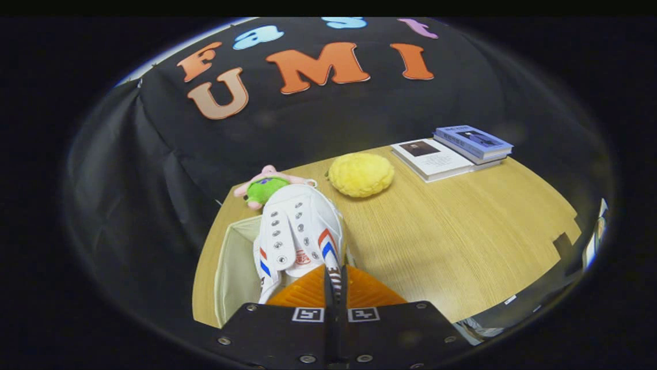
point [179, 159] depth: 0.641 meters
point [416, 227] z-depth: 0.312 meters
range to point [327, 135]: 0.686 meters
